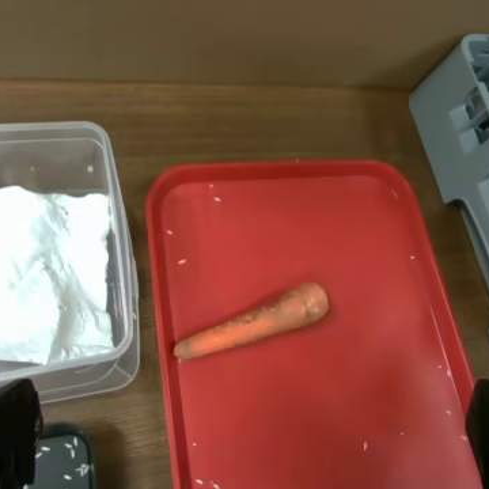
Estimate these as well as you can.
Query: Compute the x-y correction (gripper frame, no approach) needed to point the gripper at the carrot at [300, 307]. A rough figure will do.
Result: 4 centimetres right and 15 centimetres down
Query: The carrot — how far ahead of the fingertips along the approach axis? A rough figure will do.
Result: 26 centimetres
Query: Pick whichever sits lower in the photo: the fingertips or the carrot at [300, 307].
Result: the fingertips
